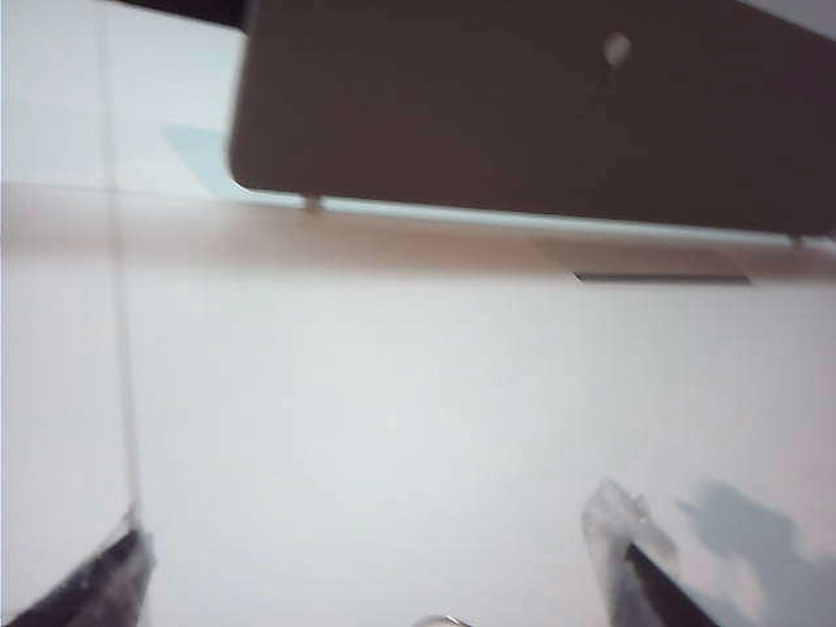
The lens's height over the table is 0.32 meters.
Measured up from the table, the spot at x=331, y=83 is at 0.15 meters.
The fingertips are 0.23 meters off the table.
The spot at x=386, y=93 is 0.15 meters above the table.
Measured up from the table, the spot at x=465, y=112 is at 0.14 meters.
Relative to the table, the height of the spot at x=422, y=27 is 0.22 meters.
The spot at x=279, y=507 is 0.00 meters above the table.
